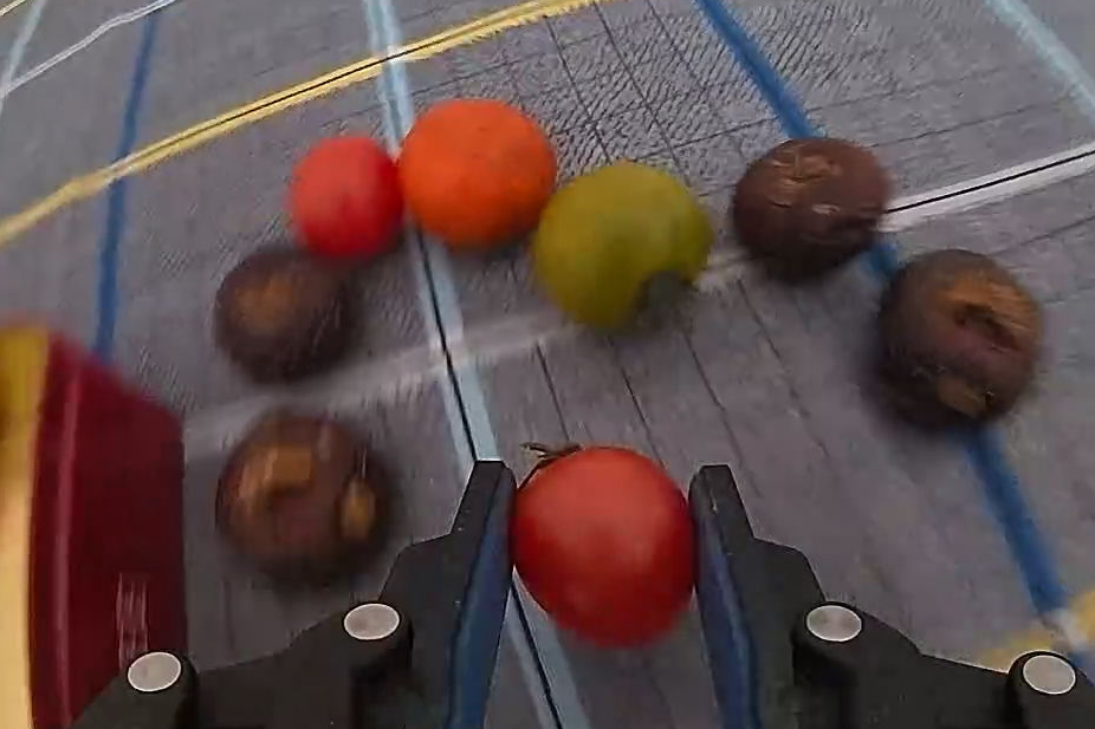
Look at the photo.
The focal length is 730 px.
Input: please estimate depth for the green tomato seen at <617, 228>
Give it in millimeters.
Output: 140 mm
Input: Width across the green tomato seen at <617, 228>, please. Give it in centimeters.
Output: 3.5 cm
